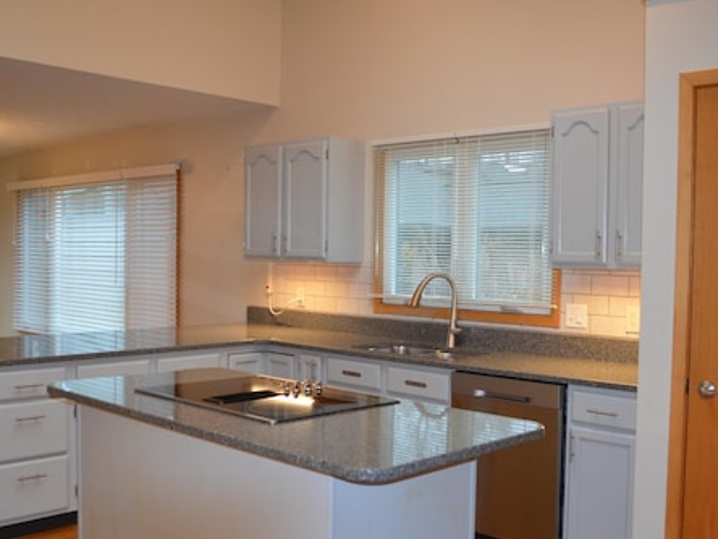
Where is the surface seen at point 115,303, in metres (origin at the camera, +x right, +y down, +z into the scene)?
(-2.14, 0.30, 7.30)

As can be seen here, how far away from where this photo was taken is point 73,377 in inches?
160

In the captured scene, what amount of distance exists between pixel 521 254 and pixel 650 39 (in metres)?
1.49

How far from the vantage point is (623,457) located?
329cm

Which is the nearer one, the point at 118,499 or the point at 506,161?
the point at 118,499

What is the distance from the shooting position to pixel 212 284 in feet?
20.7

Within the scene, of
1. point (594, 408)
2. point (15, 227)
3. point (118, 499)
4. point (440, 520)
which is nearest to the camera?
point (440, 520)

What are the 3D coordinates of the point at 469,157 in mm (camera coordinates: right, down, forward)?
(624, -627, 4575)

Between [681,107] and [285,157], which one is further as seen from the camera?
[285,157]

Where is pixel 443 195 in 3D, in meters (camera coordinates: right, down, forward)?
(0.49, -0.43, 4.71)

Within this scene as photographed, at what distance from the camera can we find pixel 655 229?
3119 mm

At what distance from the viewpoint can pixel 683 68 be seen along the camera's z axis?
9.97ft

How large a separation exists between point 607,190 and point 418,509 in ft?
6.45

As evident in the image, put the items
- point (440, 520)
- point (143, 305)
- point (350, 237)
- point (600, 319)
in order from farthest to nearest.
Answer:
point (143, 305) > point (350, 237) > point (600, 319) > point (440, 520)

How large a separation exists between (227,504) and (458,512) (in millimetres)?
662

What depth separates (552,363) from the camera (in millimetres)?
3859

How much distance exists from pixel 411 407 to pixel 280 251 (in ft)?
9.09

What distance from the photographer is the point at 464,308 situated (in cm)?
460

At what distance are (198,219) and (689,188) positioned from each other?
4.21 m

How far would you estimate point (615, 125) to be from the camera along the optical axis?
11.8 feet

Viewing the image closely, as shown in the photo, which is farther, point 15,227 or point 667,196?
point 15,227

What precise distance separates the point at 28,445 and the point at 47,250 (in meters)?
4.70

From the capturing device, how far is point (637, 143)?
352 cm
